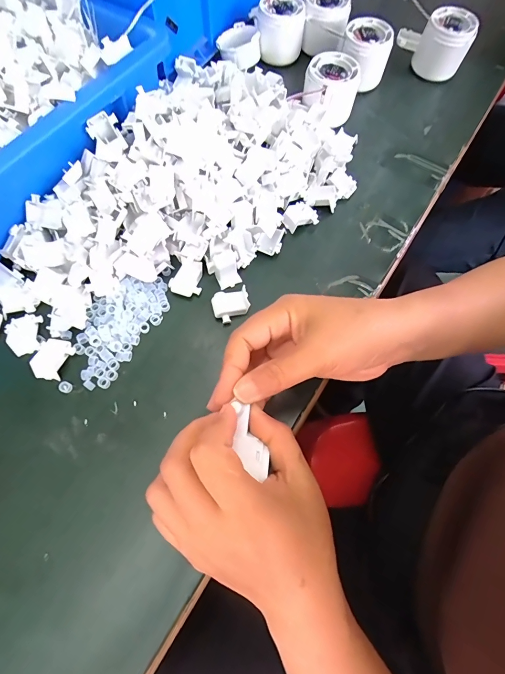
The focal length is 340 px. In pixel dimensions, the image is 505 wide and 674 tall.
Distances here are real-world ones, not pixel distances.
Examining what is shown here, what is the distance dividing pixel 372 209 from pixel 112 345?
29.1 cm

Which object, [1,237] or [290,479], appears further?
[1,237]

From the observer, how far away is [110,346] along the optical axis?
29.0 cm

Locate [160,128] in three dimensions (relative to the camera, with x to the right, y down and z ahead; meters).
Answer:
(-0.081, -0.184, 0.298)

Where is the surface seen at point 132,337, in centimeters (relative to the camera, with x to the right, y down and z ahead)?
(-10.4, 0.0, 29.5)

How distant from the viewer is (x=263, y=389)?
0.221m

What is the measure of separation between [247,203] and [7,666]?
38.5cm

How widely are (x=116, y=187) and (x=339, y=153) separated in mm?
228

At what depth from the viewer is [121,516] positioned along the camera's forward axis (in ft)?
0.820

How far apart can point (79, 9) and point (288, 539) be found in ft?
1.650

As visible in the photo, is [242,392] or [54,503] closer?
[242,392]

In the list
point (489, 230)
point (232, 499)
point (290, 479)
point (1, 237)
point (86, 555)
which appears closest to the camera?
point (232, 499)

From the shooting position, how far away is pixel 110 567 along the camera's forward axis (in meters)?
0.239

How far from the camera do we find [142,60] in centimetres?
31.5

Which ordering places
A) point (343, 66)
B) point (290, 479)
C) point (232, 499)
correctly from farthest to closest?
1. point (343, 66)
2. point (290, 479)
3. point (232, 499)

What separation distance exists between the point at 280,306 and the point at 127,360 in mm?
144

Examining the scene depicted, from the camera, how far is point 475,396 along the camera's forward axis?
44.3 centimetres

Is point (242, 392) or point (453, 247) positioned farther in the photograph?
point (453, 247)

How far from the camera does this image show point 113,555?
0.790ft

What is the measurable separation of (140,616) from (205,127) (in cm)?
39.3

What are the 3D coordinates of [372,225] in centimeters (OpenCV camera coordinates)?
(12.3, -11.4, 34.7)

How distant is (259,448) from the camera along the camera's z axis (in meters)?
0.217

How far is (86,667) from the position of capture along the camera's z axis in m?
0.217
